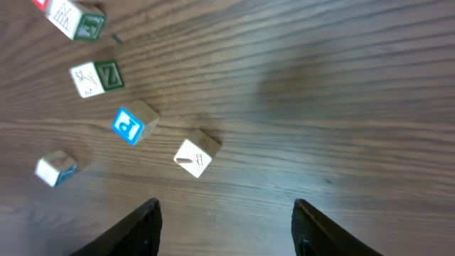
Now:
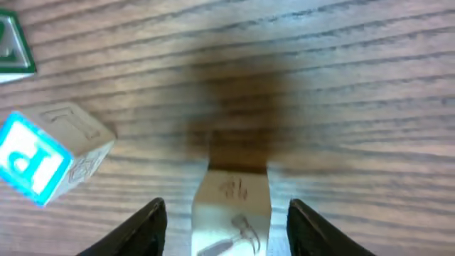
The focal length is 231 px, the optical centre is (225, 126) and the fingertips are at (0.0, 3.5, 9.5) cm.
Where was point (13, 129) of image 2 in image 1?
[121, 113]
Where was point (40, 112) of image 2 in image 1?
[129, 106]
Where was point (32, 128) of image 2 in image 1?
[128, 113]
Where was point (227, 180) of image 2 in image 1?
[204, 137]
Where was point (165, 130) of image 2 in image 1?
[182, 113]
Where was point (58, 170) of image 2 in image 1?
[138, 130]
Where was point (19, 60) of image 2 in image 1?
[118, 82]
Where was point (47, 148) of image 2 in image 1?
[134, 121]
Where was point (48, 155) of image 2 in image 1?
[134, 124]
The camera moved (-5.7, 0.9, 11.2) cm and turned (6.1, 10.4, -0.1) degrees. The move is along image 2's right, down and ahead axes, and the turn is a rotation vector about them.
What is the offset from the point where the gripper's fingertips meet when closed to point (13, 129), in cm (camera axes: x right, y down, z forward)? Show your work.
In image 1: (121, 113)
Lens distortion: small
Corrected for the turn = (121, 113) rotated by (-6.1, -10.4, 0.1) degrees = (65, 137)
Shift in x = 65 - 13 = 52 px
Pixels from centre = 65 - 225 = -160 px
Depth = (focal length · move right - pixels from centre · move ahead) / shift = (231 · (-5.7) - (-160) · 11.2) / 52 = (-1316.7 - (-1792)) / 52 = 475.3 / 52 = 9.1 cm
Right of the camera = (x - centre x) · depth / focal length = (13 - 225) · 9.1 / 231 = -8.4 cm
Down from the camera = (y - centre y) · depth / focal length = (129 - 126) · 9.1 / 231 = 0.1 cm
Offset = (right, down, depth) - fingertips = (-8.4, 0.1, 9.1) - (0.0, 3.5, 9.5) = (-8.4, -3.4, -0.4) cm
Between the fingers? no
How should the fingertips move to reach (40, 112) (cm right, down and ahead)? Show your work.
In image 1: (129, 106)
Lens distortion: small
Corrected for the turn = (129, 106) rotated by (-6.1, -10.4, 0.1) degrees = (76, 130)
Shift in x = 76 - 40 = 36 px
Pixels from centre = 76 - 225 = -149 px
Depth = (focal length · move right - pixels from centre · move ahead) / shift = (231 · (-5.7) - (-149) · 11.2) / 36 = (-1316.7 - (-1668.8)) / 36 = 352.1 / 36 = 9.8 cm
Right of the camera = (x - centre x) · depth / focal length = (40 - 225) · 9.8 / 231 = -7.8 cm
Down from the camera = (y - centre y) · depth / focal length = (112 - 126) · 9.8 / 231 = -0.6 cm
Offset = (right, down, depth) - fingertips = (-7.8, -0.6, 9.8) - (0.0, 3.5, 9.5) = (-7.8, -4.1, 0.3) cm
Between the fingers? no
